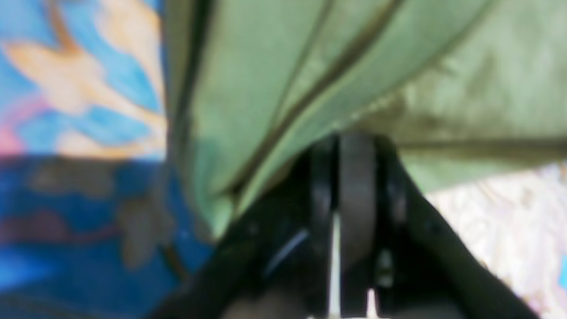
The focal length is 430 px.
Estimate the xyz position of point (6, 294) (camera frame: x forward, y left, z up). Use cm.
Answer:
(9.4, 5.5, -2.7)

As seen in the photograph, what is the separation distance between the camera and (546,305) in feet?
0.52

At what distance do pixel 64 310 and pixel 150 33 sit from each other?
0.204 ft

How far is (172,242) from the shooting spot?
10.4cm

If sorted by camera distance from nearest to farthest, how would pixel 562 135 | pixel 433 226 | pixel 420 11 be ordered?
pixel 433 226 < pixel 420 11 < pixel 562 135

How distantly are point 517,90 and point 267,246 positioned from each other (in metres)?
0.12

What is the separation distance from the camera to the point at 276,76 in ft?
0.38

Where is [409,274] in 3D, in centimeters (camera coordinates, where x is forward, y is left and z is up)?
(8.3, -2.6, -2.3)

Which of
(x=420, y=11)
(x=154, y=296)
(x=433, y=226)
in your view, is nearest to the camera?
(x=433, y=226)

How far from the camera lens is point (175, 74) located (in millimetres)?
104

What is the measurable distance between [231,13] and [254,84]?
0.02 meters

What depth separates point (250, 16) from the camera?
0.361 ft

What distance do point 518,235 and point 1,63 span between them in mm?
163

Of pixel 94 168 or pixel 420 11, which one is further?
pixel 420 11

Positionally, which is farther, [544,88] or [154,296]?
[544,88]

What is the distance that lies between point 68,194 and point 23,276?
0.02 m

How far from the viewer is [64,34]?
0.315 ft

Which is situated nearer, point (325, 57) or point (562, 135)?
point (325, 57)

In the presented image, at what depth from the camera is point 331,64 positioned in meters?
0.12

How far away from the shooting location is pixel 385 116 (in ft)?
0.41

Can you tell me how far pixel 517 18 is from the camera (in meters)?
0.15

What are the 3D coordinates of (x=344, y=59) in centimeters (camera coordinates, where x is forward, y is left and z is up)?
(12.2, -1.8, 2.8)
